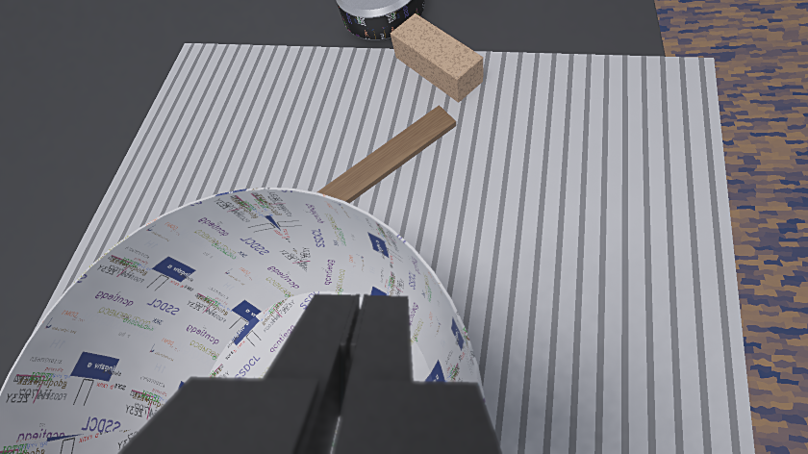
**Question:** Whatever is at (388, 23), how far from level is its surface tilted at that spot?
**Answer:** About 90°.

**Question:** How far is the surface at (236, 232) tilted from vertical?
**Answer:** About 6°.

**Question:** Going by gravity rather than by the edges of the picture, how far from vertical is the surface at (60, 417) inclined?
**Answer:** About 6°.

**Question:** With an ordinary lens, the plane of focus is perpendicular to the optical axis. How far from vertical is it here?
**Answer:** About 65°.

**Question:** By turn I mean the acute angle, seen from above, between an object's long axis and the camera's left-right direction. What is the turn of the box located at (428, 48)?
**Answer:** About 48°.

